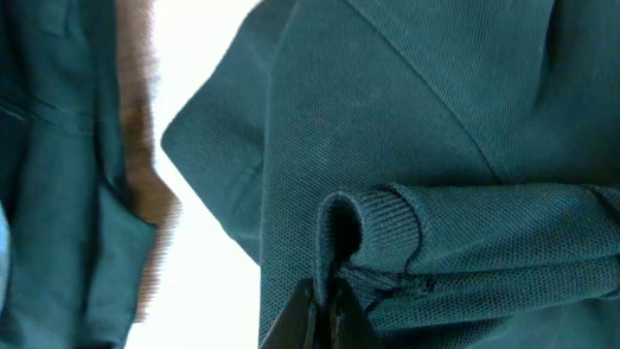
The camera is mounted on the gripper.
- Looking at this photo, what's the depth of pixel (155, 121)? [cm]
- 22.7cm
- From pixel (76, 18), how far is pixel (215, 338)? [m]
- 0.199m
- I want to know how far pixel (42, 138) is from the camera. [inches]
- 7.4in
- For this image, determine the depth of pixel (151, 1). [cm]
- 21.2cm
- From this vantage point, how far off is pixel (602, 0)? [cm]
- 18.4cm
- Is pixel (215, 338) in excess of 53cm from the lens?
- no
